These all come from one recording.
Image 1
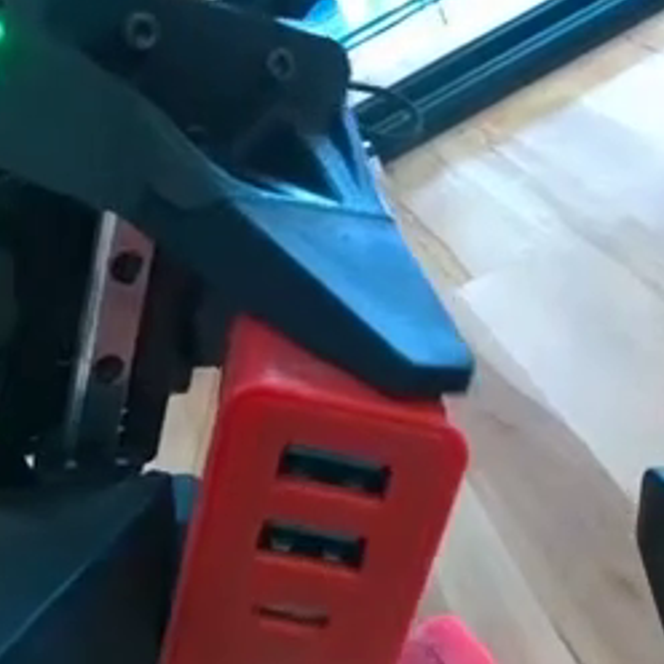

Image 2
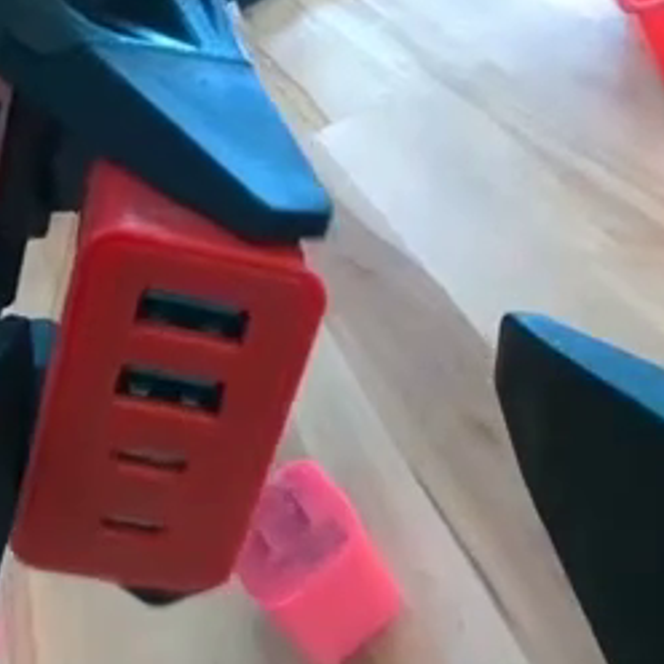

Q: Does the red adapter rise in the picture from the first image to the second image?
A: yes
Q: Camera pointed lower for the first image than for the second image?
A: no
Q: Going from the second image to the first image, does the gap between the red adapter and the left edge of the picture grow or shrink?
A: grow
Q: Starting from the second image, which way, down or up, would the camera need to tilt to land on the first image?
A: up
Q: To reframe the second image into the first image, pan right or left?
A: left
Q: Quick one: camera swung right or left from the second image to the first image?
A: left
